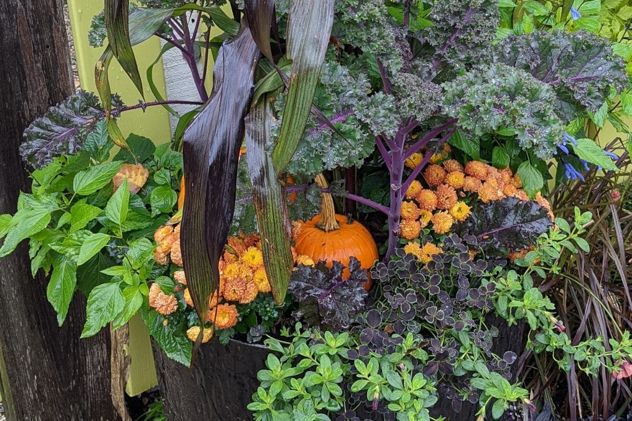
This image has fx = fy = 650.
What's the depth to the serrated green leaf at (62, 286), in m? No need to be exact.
1.16 meters.
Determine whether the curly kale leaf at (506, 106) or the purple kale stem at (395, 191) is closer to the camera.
The curly kale leaf.
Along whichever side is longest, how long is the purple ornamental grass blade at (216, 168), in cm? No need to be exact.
47 centimeters.
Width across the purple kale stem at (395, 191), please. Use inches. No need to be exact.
1 inch.
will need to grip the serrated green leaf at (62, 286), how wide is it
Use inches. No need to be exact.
2 inches.
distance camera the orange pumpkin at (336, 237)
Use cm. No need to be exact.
122 centimeters.
